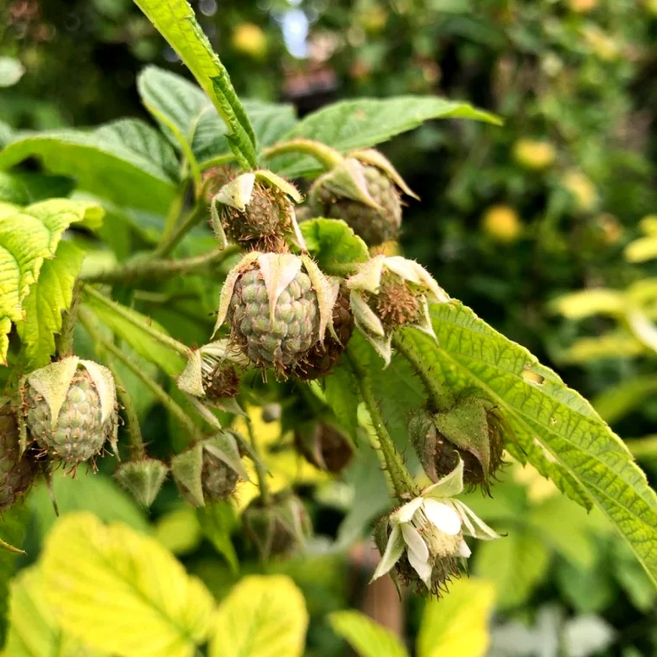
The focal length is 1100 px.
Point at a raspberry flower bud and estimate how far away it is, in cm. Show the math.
Position in the image: (430, 534)
Edges: (373, 579), (462, 462)
Apparent size = sqrt((462 - 373)^2 + (579 - 462)^2) = 147 px
True size: about 2.1 cm
Distance = focal length * true size / apparent size = 1100 * 2.1 / 147 = 15.7 cm
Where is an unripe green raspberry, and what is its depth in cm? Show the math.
Position in the image: (71, 410)
Edges: (68, 358), (73, 468)
Apparent size = sqrt((73 - 68)^2 + (468 - 358)^2) = 110 px
True size: about 1.5 cm
Distance = focal length * true size / apparent size = 1100 * 1.5 / 110 = 15.0 cm
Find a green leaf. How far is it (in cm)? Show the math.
Position in the image: (368, 125)
Edges: (273, 160), (496, 117)
Apparent size = sqrt((496 - 273)^2 + (160 - 117)^2) = 227 px
True size: about 4.3 cm
Distance = focal length * true size / apparent size = 1100 * 4.3 / 227 = 20.8 cm
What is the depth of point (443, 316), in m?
0.162
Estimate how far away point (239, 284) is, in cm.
15.1
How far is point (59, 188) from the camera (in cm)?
20.1
